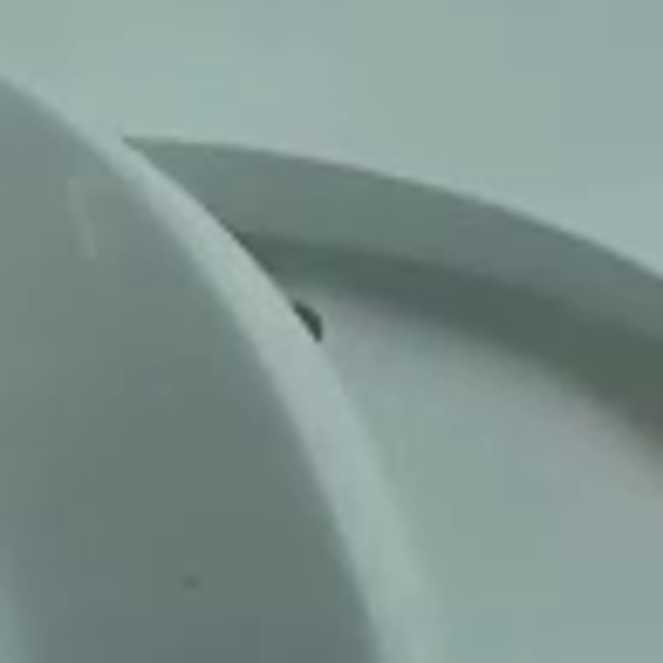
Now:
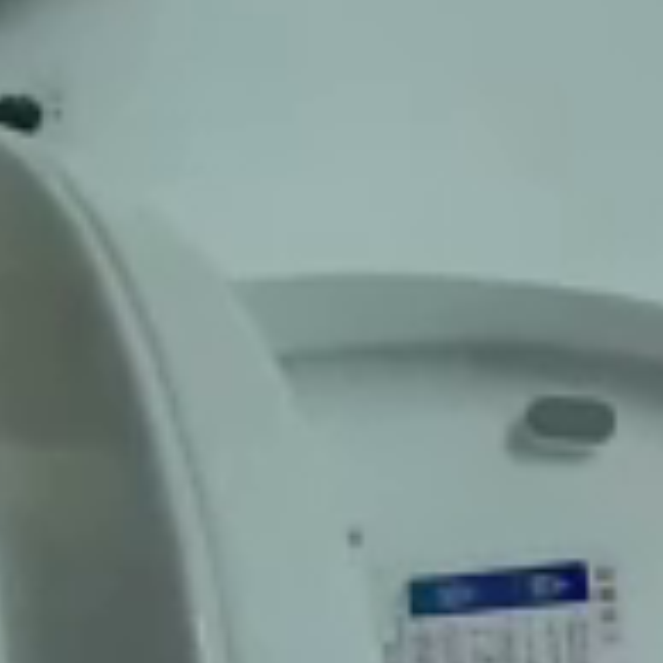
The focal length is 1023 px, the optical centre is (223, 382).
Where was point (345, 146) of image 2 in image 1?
[89, 22]
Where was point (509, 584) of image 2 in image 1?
hidden
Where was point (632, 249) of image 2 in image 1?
[393, 125]
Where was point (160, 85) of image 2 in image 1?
out of view
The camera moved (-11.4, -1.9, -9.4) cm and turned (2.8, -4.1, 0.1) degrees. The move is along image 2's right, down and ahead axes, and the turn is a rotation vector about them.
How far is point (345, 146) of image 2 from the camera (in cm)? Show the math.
Match in image 1: (89, 22)
Lens distortion: too large to triangulate
Depth by eye: about 65.9 cm
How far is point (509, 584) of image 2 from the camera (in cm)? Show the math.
Match in image 1: hidden, so can't triangulate
Depth by eye: about 44.2 cm
